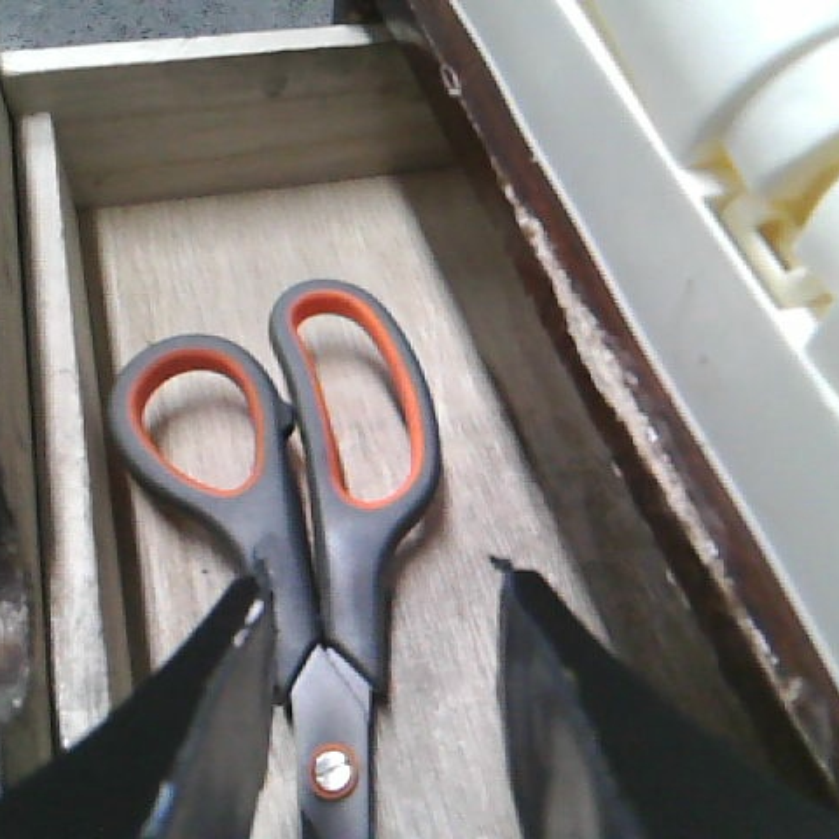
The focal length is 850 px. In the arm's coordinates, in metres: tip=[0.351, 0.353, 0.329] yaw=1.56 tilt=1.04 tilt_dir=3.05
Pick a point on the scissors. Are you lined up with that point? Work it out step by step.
Scissors: at (331, 589)
Spot straight below the gripper: (351, 779)
Offset right in the picture ≈ -0.004 m
Offset up in the picture ≈ 0.037 m
Picture right, in the arm's axes = (cos(yaw), sin(yaw)) = (cos(1.56), sin(1.56)) = (0.011, 1.000)
Picture up, in the arm's axes = (-sin(yaw), cos(yaw)) = (-1.000, 0.011)
Move = offset right · picture right + offset up · picture up = -0.004 · (0.011, 1.000) + 0.037 · (-1.000, 0.011) = (-0.037, -0.004) m
Goal = tip + move = (0.351, 0.353) + (-0.037, -0.004) = (0.314, 0.349) m
Distance to move = √((-0.037)² + (-0.004)²) = 0.037 m
Lined up (within 0.02 m)? 0.037 ≥ 0.02, so no
